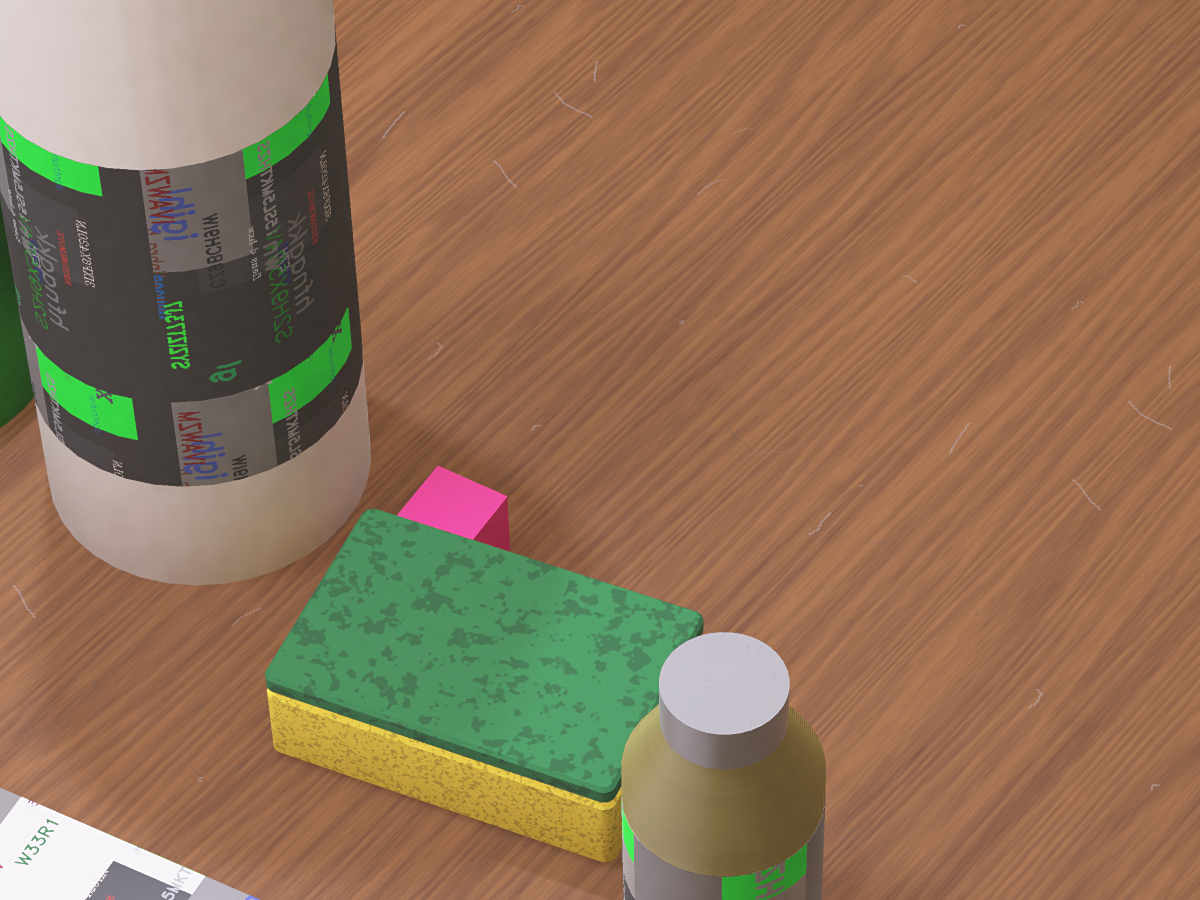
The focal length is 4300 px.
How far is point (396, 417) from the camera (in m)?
1.183
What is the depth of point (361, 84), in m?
1.271
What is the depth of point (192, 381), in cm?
108.4
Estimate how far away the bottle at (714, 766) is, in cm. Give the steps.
Physical size: about 4.8 cm
Opposite edges: (621, 766), (825, 766)
Size in the image = 825 - 621 = 204 px
Distance = focal length * physical size / size in the image = 4300 * 4.8 / 204 = 101.2 cm
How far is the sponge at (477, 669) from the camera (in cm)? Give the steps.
Physical size: about 6.8 cm
Opposite edges: (432, 803), (517, 554)
Size in the image = sqrt((517 - 432)^2 + (803 - 554)^2) = 263 px
Distance = focal length * physical size / size in the image = 4300 * 6.8 / 263 = 111.2 cm
